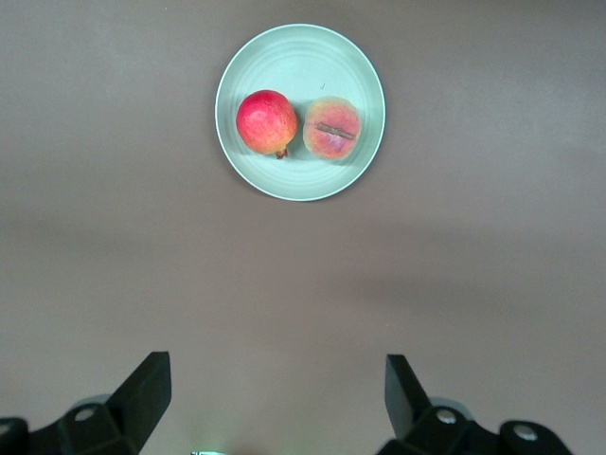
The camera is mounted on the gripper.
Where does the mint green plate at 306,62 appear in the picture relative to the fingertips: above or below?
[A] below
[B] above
B
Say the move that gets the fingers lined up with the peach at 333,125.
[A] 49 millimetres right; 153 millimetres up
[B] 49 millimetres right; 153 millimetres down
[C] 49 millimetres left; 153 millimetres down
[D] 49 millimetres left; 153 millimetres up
A
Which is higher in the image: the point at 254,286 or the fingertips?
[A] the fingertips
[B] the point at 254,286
B
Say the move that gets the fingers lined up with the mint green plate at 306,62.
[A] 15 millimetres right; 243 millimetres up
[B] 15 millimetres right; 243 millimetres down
A
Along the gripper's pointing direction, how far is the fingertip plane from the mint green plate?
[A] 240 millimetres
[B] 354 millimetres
B
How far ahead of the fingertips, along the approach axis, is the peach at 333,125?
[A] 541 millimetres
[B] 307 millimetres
B
